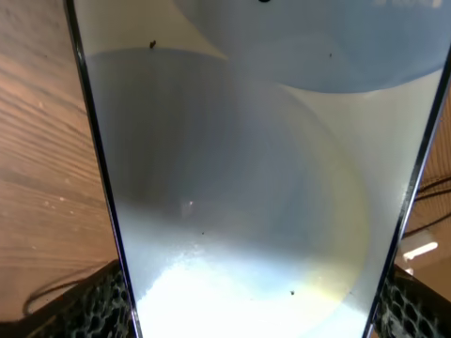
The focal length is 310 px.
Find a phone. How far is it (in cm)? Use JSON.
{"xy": [263, 99], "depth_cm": 6.2}
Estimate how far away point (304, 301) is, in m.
0.087
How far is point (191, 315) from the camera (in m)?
0.091
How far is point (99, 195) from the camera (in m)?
0.216
